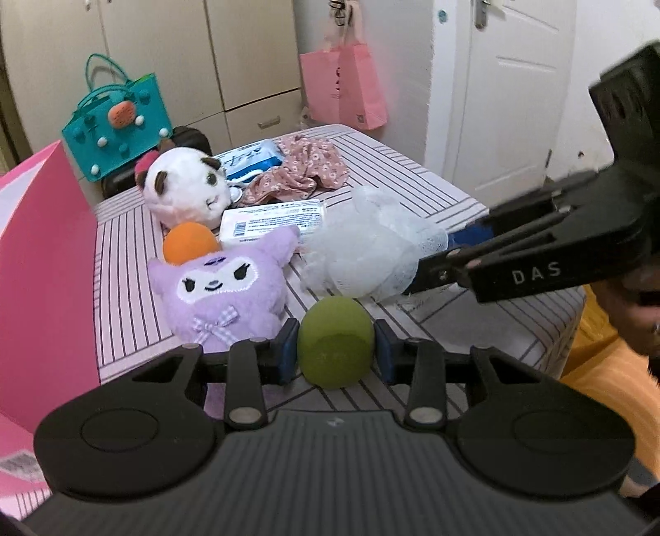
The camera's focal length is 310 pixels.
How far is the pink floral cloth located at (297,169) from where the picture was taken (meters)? roughly 0.273 metres
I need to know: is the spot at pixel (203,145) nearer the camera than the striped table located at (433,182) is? no
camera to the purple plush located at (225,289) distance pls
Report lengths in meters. roughly 0.152 metres
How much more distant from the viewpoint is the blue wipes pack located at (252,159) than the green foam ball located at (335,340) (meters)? roughly 0.157 metres
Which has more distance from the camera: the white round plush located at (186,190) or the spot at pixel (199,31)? the spot at pixel (199,31)
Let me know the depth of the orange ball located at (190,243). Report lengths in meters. roughly 0.196 metres
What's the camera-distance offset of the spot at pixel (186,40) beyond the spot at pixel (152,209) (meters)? roughly 0.526 metres
